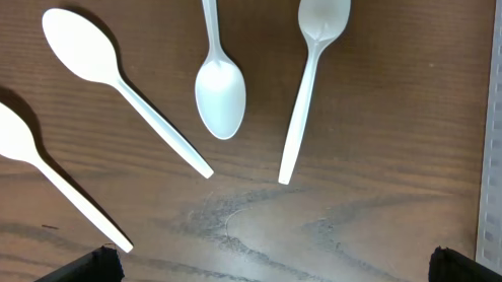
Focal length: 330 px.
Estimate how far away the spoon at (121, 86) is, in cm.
24.5
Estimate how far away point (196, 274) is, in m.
0.263
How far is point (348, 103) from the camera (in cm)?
25.1
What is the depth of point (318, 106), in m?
0.252
